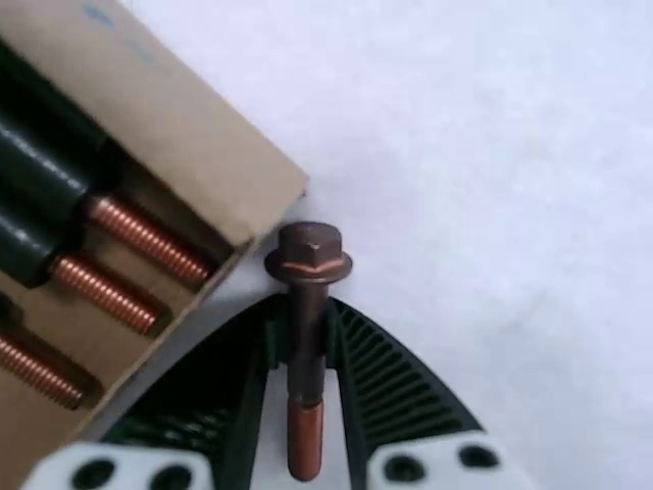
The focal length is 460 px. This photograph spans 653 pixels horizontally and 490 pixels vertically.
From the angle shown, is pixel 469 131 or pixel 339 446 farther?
pixel 339 446

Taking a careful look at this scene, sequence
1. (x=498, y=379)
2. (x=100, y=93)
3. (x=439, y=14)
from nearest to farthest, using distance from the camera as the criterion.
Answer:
1. (x=100, y=93)
2. (x=439, y=14)
3. (x=498, y=379)

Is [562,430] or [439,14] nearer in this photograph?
[439,14]

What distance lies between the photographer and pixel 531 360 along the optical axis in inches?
4.92

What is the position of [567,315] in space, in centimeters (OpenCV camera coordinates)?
(6.3, 1.9, 12.1)

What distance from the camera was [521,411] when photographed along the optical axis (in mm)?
129

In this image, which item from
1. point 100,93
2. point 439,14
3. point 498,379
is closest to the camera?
point 100,93

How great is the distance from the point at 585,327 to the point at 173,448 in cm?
10.4

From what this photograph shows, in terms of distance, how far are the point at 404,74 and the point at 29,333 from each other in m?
0.122

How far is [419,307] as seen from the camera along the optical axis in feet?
0.403

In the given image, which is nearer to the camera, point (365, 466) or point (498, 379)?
point (365, 466)

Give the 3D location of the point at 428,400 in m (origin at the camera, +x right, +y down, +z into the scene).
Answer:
(0.020, 0.030, 0.090)

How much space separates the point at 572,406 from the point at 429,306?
0.164 ft

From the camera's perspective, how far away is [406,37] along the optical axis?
0.106m

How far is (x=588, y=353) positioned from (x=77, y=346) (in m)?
0.140

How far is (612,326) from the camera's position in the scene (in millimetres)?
121

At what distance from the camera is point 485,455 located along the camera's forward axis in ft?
0.249

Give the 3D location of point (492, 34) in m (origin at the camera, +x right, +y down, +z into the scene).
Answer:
(0.037, -0.048, 0.105)

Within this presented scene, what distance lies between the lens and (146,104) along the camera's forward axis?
0.073 metres

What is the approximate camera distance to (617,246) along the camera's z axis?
0.116m

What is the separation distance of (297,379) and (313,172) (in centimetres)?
5.4

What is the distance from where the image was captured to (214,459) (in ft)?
0.249

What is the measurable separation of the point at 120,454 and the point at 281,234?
0.056 metres
